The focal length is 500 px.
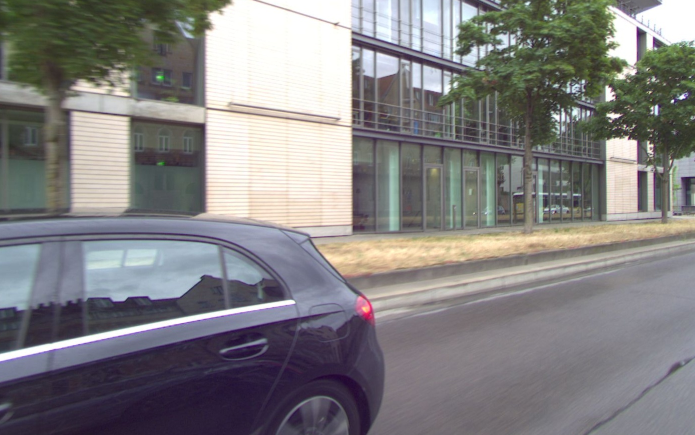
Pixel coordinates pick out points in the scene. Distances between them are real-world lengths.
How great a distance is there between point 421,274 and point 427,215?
19.6 m

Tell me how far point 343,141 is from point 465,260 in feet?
35.7

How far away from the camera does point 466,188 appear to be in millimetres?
24557

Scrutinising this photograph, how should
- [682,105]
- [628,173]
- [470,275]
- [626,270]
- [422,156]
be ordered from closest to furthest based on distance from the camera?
[470,275] → [626,270] → [422,156] → [682,105] → [628,173]

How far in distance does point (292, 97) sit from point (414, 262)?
10.7 meters

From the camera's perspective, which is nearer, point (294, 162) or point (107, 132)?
point (107, 132)

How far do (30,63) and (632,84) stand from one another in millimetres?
28501

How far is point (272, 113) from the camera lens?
54.3ft

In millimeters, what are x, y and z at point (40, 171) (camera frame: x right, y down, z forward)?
(-7852, -1125, 12515)

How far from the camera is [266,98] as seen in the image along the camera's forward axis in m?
16.4

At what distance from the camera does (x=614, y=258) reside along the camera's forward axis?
11474mm

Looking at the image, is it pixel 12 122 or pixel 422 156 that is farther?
pixel 422 156

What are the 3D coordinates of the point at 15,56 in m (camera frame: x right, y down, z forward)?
(-5.36, -2.50, 7.82)

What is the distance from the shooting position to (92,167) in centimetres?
1295

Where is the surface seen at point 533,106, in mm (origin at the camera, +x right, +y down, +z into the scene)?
(6612, -3792, 17552)

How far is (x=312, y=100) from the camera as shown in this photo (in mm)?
17669

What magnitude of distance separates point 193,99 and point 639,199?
36.0 metres

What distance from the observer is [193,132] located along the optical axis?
16.6 m

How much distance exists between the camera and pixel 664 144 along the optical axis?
94.6 feet

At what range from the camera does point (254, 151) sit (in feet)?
53.0

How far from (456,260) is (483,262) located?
707mm

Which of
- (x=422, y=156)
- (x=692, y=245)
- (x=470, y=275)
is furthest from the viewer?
(x=422, y=156)

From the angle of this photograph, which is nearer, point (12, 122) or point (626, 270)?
point (626, 270)
